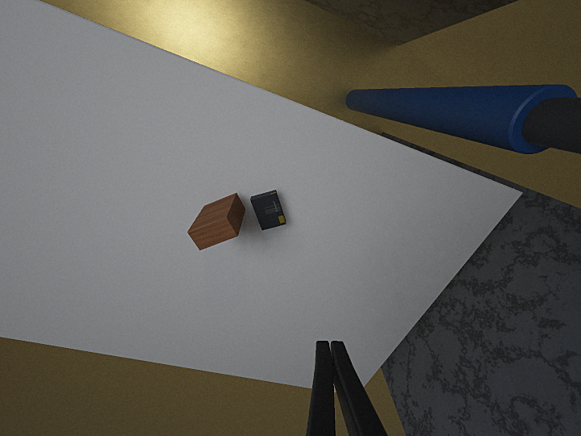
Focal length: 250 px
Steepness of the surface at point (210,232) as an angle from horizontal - 0°
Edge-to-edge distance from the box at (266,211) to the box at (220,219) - 1.6 centimetres
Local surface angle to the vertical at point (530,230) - 0°
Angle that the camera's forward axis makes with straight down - 27°
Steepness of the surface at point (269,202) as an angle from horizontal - 0°
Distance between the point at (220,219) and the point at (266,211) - 9.1 centimetres
